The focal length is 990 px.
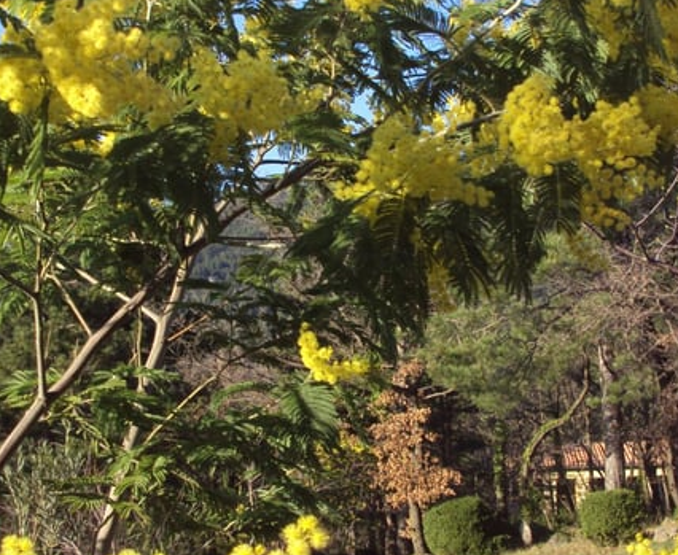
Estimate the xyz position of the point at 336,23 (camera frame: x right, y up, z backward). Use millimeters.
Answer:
(-8, 868, -3360)

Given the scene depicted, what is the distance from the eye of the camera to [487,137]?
2961 millimetres

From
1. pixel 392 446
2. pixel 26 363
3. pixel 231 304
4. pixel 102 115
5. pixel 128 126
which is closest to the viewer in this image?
pixel 102 115

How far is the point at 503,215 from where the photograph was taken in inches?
110

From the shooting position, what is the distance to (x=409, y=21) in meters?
3.27

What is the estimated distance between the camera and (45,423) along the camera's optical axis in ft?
13.2

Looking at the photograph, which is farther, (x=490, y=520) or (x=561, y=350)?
(x=490, y=520)

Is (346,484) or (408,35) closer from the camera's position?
(408,35)

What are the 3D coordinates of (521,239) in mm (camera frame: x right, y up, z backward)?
(519, 109, -2811)

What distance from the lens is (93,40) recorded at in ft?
7.58

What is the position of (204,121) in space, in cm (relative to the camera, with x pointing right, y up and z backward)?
(-37, 43, -269)

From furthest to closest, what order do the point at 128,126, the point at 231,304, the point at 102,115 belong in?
the point at 231,304, the point at 128,126, the point at 102,115

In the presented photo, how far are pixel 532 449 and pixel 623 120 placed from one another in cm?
2509

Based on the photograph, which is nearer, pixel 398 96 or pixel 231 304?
pixel 398 96

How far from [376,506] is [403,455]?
4.44 m

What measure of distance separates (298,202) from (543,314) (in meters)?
17.1

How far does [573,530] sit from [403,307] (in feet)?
83.7

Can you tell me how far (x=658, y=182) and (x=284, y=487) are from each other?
2041 mm

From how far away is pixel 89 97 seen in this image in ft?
7.54

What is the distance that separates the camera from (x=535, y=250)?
2860mm

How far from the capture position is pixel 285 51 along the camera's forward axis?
346 centimetres

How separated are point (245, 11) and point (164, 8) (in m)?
0.41

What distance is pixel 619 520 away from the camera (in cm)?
2350
